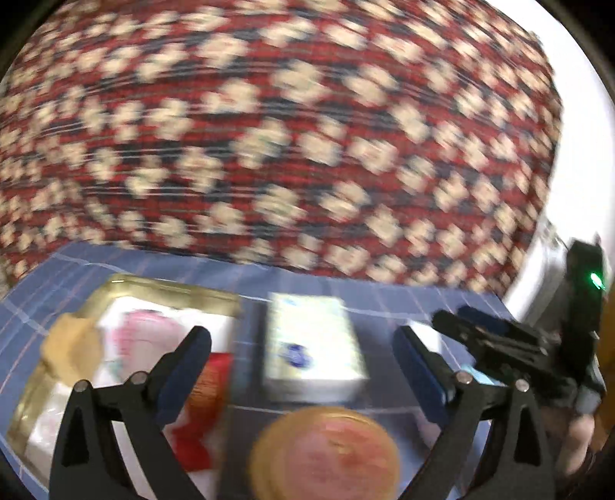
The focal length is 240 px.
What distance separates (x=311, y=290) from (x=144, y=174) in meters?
0.358

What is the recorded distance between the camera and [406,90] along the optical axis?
0.282 metres

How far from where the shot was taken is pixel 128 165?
0.299m

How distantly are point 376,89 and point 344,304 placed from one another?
359 mm

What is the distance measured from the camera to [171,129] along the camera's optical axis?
281 mm

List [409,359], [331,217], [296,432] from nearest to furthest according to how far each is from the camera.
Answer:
[409,359] < [296,432] < [331,217]

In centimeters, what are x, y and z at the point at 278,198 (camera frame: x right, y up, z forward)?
(-3.6, 10.5, 36.9)

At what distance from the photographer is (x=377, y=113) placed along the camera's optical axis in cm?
30.6

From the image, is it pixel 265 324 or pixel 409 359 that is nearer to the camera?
pixel 409 359

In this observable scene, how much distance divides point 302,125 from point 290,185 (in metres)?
0.099

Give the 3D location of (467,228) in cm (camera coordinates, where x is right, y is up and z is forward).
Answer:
(37.9, 7.9, 43.2)

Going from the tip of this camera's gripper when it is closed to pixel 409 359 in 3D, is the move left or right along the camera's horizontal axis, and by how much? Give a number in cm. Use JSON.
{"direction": "right", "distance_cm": 4.6}

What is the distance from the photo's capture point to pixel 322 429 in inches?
5.66

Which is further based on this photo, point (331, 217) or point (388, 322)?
point (331, 217)

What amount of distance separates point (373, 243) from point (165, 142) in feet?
1.367

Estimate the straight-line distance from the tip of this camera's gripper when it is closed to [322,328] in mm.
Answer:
122

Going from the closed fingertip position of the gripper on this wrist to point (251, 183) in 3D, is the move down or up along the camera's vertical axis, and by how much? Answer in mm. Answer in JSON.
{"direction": "up", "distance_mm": 160}

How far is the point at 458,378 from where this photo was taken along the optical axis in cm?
6.3

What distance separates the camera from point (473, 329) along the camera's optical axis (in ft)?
0.433

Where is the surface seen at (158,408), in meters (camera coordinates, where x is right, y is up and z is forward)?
(-0.046, -0.047, 0.055)

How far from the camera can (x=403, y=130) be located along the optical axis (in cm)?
32.5

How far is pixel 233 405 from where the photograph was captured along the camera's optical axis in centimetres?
19.5

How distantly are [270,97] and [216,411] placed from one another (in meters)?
0.384

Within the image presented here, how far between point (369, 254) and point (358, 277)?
0.054 m

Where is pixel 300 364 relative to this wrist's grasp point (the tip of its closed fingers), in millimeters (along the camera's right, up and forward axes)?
(-1, -57, 70)

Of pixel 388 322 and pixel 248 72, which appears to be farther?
pixel 388 322

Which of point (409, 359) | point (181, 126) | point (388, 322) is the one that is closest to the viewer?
point (409, 359)
